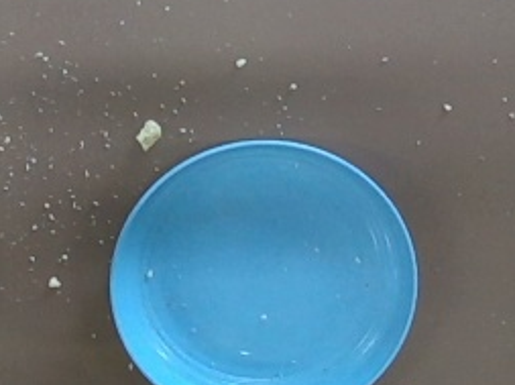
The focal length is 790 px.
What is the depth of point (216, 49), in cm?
50.4
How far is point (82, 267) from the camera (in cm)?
53.3
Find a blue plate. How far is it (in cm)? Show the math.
Location: (263, 263)
Edge pixels: (110, 283), (416, 283)
Span in pixels = 416 − 110 = 306 px
Real span ≈ 19.8 cm
Distance = focal length × real span ÷ span in pixels = 790 × 19.8 ÷ 306 = 51.1 cm
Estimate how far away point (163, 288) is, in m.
0.529
